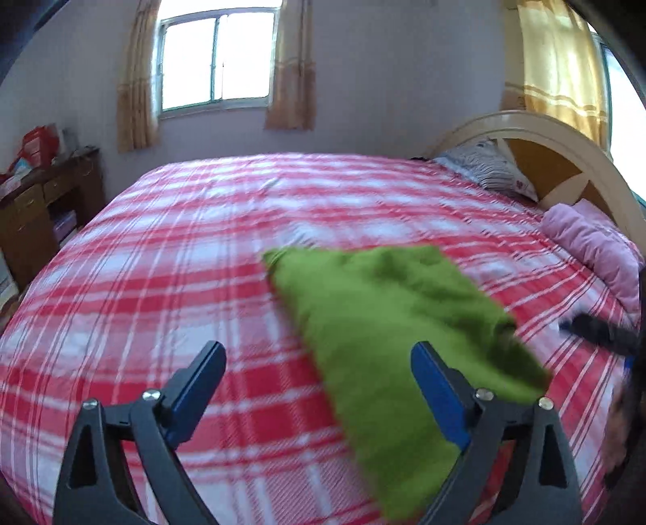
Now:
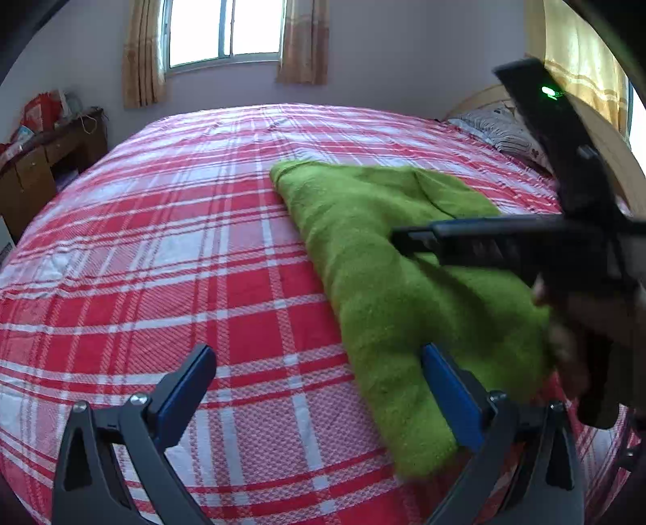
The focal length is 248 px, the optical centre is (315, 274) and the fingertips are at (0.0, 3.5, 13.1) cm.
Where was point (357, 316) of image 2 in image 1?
[351, 409]
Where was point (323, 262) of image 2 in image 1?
[320, 360]
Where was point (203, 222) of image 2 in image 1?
[213, 311]
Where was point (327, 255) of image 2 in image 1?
[323, 353]
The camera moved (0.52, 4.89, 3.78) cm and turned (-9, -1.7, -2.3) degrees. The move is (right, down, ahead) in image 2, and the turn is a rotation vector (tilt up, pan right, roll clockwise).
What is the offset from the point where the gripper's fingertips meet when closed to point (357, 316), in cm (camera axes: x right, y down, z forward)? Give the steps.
Match in image 1: (351, 409)
Lens distortion: too large to triangulate
Depth: about 11.8 cm
Right of the camera = (x - centre x) * depth / focal length = (357 - 315) * 11.8 / 248 = 2.0 cm
Down from the camera = (y - centre y) * depth / focal length = (316 - 274) * 11.8 / 248 = 2.0 cm
From the fingertips = (right, down, depth) - fingertips = (2.0, 2.0, 11.8) - (0.0, 3.5, 13.1) = (2.0, -1.5, -1.3) cm
Would closing now pinch that exact spot? maybe
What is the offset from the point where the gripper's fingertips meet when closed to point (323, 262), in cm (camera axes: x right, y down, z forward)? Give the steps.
Match in image 1: (320, 360)
Lens distortion: too large to triangulate
Depth: about 15.8 cm
Right of the camera = (x - centre x) * depth / focal length = (323 - 315) * 15.8 / 248 = 0.5 cm
Down from the camera = (y - centre y) * depth / focal length = (262 - 274) * 15.8 / 248 = -0.8 cm
From the fingertips = (right, down, depth) - fingertips = (0.5, -0.8, 15.8) - (0.0, 3.5, 13.1) = (0.5, -4.3, 2.7) cm
Would closing now pinch that exact spot? no
